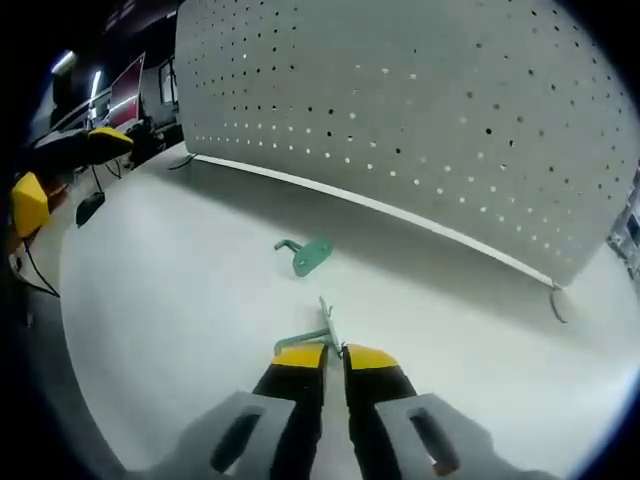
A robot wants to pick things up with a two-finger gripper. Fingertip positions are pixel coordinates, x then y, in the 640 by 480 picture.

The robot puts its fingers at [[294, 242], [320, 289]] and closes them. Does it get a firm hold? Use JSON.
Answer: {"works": true}

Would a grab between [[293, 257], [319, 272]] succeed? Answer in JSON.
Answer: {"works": true}

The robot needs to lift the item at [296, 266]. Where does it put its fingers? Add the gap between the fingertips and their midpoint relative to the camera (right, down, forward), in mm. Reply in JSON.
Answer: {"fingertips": [[286, 246], [331, 282]], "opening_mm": 53, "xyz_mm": [-20, 15, 171]}

